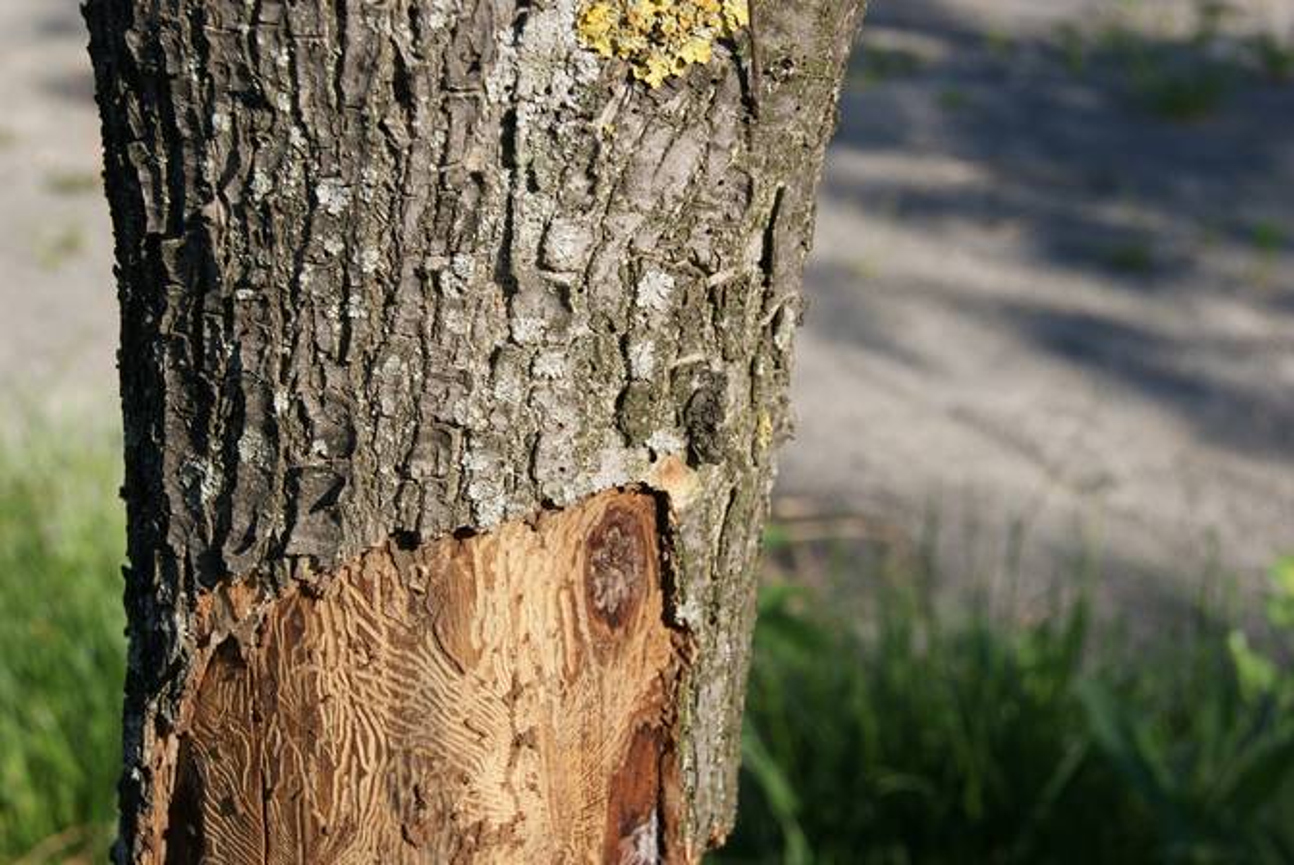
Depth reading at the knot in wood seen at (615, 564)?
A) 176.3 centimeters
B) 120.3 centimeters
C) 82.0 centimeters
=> C) 82.0 centimeters
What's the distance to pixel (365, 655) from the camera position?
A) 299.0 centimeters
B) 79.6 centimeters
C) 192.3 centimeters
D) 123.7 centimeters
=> B) 79.6 centimeters
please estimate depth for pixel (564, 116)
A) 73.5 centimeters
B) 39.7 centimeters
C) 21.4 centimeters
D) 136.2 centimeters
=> A) 73.5 centimeters
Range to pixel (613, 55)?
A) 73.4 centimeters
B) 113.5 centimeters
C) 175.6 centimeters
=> A) 73.4 centimeters
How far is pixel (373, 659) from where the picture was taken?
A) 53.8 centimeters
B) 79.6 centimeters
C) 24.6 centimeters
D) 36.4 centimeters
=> B) 79.6 centimeters
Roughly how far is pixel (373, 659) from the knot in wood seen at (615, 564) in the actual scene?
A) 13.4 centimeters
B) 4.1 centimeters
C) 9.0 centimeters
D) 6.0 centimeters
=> C) 9.0 centimeters
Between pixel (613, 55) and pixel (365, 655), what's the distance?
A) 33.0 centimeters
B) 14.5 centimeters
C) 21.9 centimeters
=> C) 21.9 centimeters
